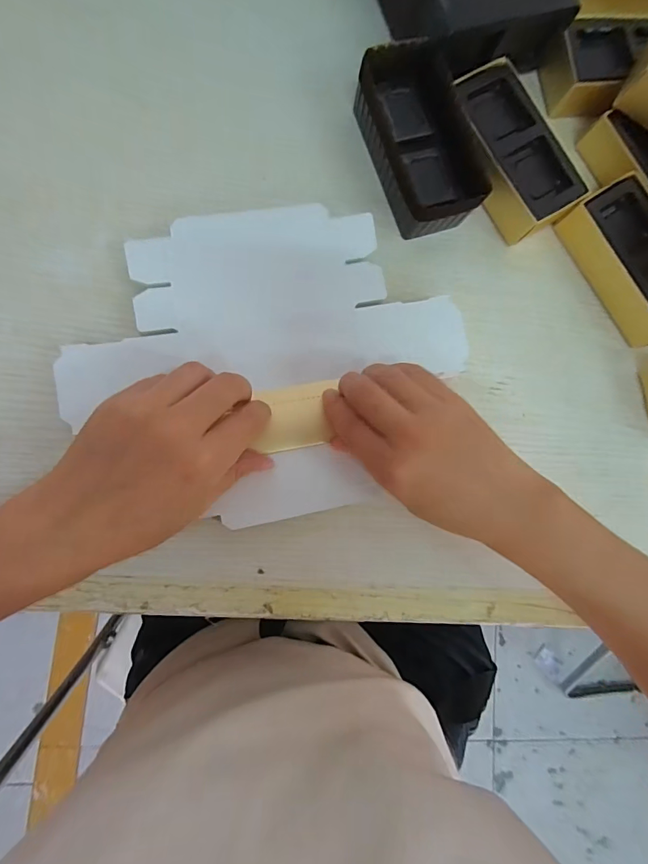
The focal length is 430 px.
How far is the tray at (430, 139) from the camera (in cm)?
29.7
